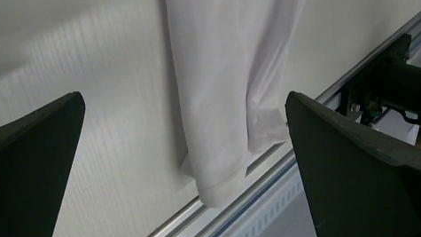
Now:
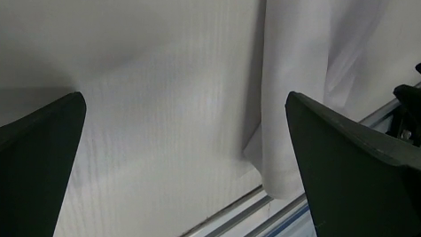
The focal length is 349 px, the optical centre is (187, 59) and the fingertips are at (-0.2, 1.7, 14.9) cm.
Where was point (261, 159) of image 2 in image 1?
[193, 175]
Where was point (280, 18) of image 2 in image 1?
[183, 62]
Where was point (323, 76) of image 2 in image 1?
[241, 96]
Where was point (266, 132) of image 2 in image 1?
[192, 155]
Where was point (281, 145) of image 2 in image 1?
[206, 164]
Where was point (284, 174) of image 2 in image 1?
[213, 188]
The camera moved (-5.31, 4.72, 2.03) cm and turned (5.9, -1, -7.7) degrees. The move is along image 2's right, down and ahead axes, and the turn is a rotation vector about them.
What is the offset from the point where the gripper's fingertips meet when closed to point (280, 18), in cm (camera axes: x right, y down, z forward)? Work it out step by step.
Same point in image 1: (183, 62)
Lens distortion: small
Without the rotation = (183, 62) rotated by (-5.9, 1, 7.7) degrees = (186, 98)
Disparity in x = 186 − 280 = -94 px
Pixels from centre = 186 − 187 = -1 px
Depth = (focal length × move right − pixels from centre × move ahead) / disparity = (349 × (-5.31) − (-1) × 2.03) / (-94) = (-1853.19 − (-2.03)) / (-94) = -1851.16 / (-94) = 19.7 cm
Right of the camera = (x − centre x) × depth / focal length = (280 − 187) × 19.7 / 349 = 5.2 cm
Down from the camera = (y − centre y) × depth / focal length = (18 − 59) × 19.7 / 349 = -2.3 cm
From the fingertips = (right, down, depth) − fingertips = (5.2, -2.3, 19.7) − (-0.2, 1.7, 14.9) = (5.4, -4.0, 4.8) cm
Between the fingers? no
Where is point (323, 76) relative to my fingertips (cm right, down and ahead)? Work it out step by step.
Same point in image 1: (241, 96)
Lens distortion: small
Without the rotation = (241, 96) rotated by (-5.9, 1, 7.7) degrees = (240, 140)
Disparity in x = 240 − 323 = -83 px
Pixels from centre = 240 − 187 = 53 px
Depth = (focal length × move right − pixels from centre × move ahead) / disparity = (349 × (-5.31) − 53 × 2.03) / (-83) = (-1853.19 − 107.59) / (-83) = -1960.78 / (-83) = 23.6 cm
Right of the camera = (x − centre x) × depth / focal length = (323 − 187) × 23.6 / 349 = 9.2 cm
Down from the camera = (y − centre y) × depth / focal length = (76 − 59) × 23.6 / 349 = 1.1 cm
From the fingertips = (right, down, depth) − fingertips = (9.2, 1.1, 23.6) − (-0.2, 1.7, 14.9) = (9.4, -0.6, 8.7) cm
Between the fingers? no
